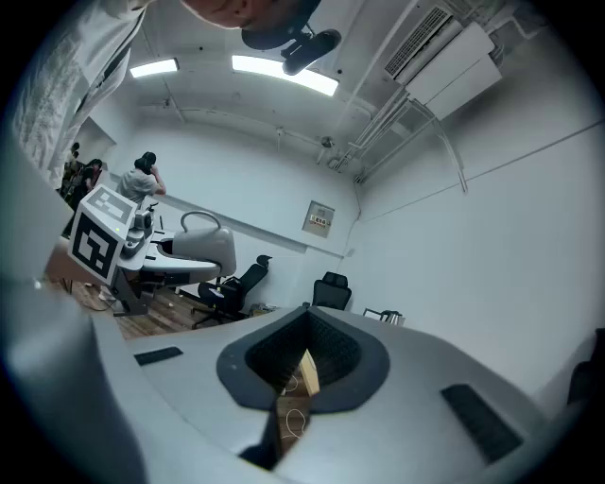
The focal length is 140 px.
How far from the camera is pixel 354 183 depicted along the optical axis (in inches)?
100.61

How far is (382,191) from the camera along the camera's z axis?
76.91 inches

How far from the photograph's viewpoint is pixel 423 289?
38.73 inches

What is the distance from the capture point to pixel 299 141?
7.042 ft

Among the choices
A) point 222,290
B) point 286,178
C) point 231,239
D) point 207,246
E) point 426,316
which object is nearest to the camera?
point 207,246

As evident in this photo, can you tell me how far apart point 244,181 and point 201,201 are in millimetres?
787

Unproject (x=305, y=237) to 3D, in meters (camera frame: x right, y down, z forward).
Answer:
(0.026, -0.044, 2.300)

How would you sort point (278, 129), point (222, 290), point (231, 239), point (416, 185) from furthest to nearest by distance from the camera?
point (278, 129), point (222, 290), point (416, 185), point (231, 239)

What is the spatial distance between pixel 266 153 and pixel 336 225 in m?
1.777

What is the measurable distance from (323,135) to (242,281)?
102.47 inches

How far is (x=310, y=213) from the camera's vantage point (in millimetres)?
2341

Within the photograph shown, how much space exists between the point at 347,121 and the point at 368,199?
4.276ft

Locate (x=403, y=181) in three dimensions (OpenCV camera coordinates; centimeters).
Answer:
(126.2, -74.7, 154.0)

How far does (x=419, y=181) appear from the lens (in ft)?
4.198

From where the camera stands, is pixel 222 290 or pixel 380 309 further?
pixel 222 290

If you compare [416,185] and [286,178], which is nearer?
[416,185]

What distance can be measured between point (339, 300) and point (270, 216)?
63.78 inches

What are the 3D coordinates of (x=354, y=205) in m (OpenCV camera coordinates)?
(0.932, -0.641, 2.507)

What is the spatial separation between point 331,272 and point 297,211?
3.633ft

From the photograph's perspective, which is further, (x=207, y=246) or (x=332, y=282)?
(x=332, y=282)

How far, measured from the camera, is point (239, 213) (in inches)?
84.17

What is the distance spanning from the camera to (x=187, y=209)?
2.001 m

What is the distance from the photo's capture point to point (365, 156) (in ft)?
6.740
